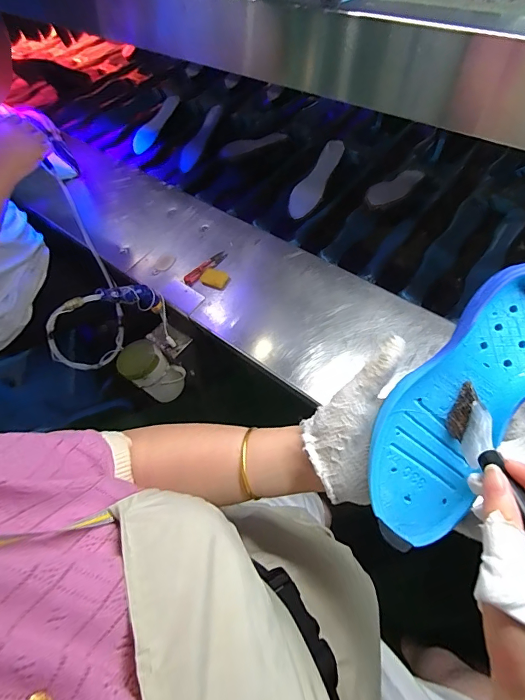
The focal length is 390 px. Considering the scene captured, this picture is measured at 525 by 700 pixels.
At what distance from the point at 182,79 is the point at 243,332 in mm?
1195

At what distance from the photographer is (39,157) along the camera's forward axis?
777 millimetres

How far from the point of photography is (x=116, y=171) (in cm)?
100.2

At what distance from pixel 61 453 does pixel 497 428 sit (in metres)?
0.326

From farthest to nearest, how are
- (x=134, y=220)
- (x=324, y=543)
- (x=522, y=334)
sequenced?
(x=134, y=220), (x=324, y=543), (x=522, y=334)

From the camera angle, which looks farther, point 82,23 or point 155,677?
point 82,23

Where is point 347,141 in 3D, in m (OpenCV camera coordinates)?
(0.232, -0.568, 0.936)

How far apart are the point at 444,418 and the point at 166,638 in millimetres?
224

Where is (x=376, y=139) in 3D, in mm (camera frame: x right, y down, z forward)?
(315, -582, 939)

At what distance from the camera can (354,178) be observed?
2.938 feet

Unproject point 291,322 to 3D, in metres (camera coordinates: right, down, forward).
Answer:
(0.058, -0.058, 0.688)

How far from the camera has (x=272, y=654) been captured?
25.7 cm

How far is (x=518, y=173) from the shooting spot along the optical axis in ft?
2.585

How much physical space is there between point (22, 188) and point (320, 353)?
0.852m

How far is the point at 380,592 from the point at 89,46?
219.0 centimetres

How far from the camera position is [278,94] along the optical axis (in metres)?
1.137

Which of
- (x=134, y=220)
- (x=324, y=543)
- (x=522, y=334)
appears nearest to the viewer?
(x=522, y=334)

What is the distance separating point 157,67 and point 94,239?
36.70 inches

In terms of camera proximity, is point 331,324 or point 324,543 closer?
point 324,543

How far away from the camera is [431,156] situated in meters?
0.848

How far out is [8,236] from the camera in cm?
90.9

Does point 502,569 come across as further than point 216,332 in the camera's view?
No

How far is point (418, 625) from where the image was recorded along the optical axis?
1023 millimetres
